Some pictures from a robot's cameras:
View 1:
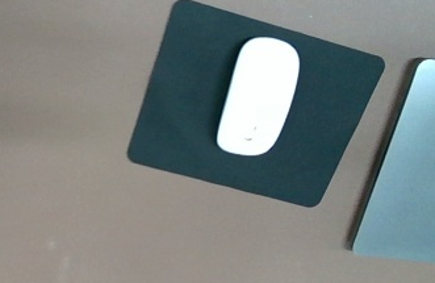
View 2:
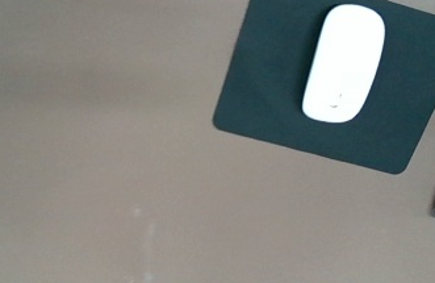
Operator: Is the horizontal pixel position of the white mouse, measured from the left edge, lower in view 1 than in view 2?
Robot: Yes
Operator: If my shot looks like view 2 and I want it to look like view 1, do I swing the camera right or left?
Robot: Right
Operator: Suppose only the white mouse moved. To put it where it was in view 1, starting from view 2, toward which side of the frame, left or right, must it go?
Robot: Left
